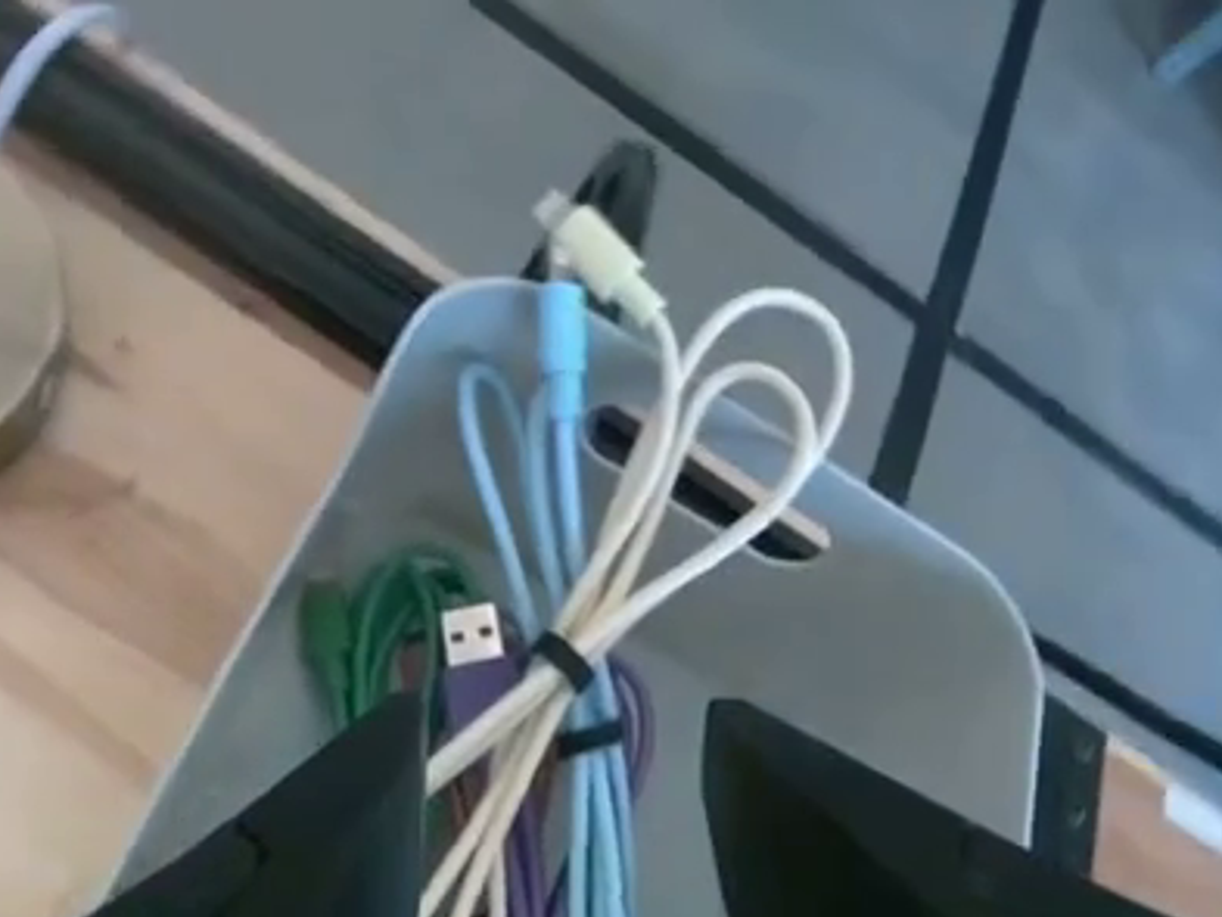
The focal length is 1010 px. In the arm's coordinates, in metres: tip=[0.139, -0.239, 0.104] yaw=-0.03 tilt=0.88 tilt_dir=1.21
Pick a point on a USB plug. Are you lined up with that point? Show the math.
USB plug: at (474, 638)
Spot straight below the gripper: (314, 893)
Offset right in the image: about 0.023 m
Offset up in the image: about 0.047 m
Image right, in the arm's axes = (cos(yaw), sin(yaw)) = (cos(-0.03), sin(-0.03)) = (1.000, -0.030)
Image up, in the arm's axes = (-sin(yaw), cos(yaw)) = (0.030, 1.000)
Move = offset right * image right + offset up * image up = 0.023 * (1.000, -0.030) + 0.047 * (0.030, 1.000) = (0.024, 0.046) m
Target = tip + move = (0.139, -0.239) + (0.024, 0.046) = (0.163, -0.193) m
Length of the move = sqrt(0.024^2 + 0.046^2) = 0.052 m
Lined up (within 0.02 m)? 0.052 >= 0.02, so no
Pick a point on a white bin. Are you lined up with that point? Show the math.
White bin: at (844, 626)
Spot straight below the gripper: (314, 893)
Offset right in the image: about 0.099 m
Offset up in the image: about 0.053 m
Image right, in the arm's axes = (cos(yaw), sin(yaw)) = (cos(-0.03), sin(-0.03)) = (1.000, -0.030)
Image up, in the arm's axes = (-sin(yaw), cos(yaw)) = (0.030, 1.000)
Move = offset right * image right + offset up * image up = 0.099 * (1.000, -0.030) + 0.053 * (0.030, 1.000) = (0.101, 0.050) m
Target = tip + move = (0.139, -0.239) + (0.101, 0.050) = (0.240, -0.189) m
Length of the move = sqrt(0.101^2 + 0.050^2) = 0.113 m
Lined up (within 0.02 m)? 0.113 >= 0.02, so no
